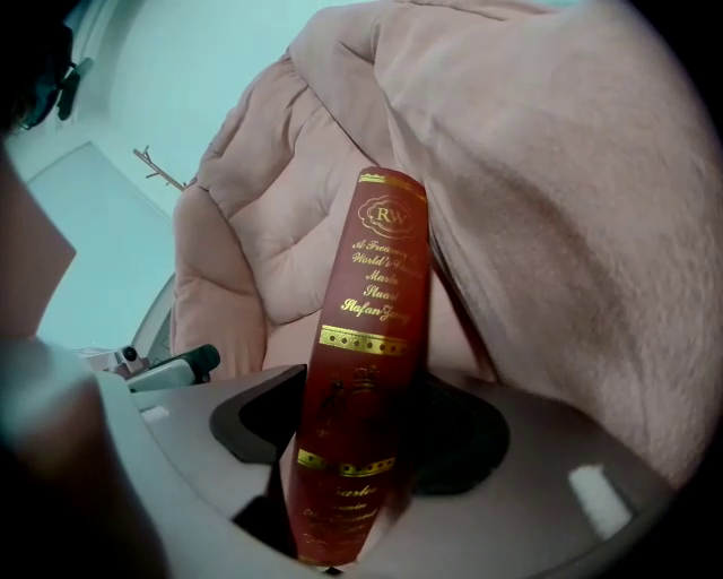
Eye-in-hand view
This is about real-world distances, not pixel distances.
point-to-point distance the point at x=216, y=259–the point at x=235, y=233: 3.1 inches
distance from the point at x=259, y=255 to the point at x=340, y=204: 8.9 inches
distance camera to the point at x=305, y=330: 12.2 inches
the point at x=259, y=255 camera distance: 13.8 inches
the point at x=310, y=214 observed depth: 12.1 inches
